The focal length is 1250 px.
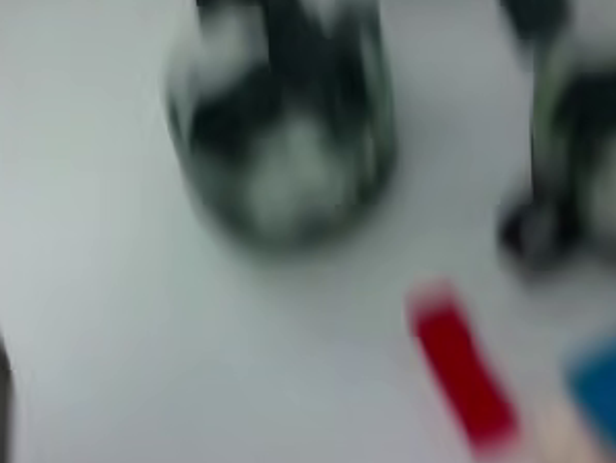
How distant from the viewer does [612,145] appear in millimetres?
451

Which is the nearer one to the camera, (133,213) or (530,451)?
(530,451)

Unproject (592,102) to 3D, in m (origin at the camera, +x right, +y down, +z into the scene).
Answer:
(0.099, -0.046, 0.447)

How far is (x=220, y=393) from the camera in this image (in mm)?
435

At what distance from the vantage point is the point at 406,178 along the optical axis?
1.561 ft

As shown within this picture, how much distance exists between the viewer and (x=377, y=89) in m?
0.449

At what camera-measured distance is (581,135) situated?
0.446 m

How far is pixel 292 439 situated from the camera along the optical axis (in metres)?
0.421

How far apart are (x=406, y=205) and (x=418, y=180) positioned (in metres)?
0.012

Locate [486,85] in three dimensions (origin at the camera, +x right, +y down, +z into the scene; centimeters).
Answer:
(7.0, -5.7, 49.6)

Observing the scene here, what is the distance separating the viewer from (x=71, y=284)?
0.471 meters

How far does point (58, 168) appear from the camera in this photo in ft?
1.657

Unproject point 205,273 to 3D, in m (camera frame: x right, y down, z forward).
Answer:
(-0.038, 0.016, 0.465)

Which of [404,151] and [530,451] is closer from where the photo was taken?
[530,451]

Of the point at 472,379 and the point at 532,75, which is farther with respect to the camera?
the point at 532,75

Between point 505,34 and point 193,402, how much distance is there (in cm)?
19.8

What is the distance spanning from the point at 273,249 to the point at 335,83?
0.064 m

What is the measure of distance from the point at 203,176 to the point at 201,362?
0.066 metres

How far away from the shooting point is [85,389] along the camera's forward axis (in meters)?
0.443

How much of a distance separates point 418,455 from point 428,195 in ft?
0.342
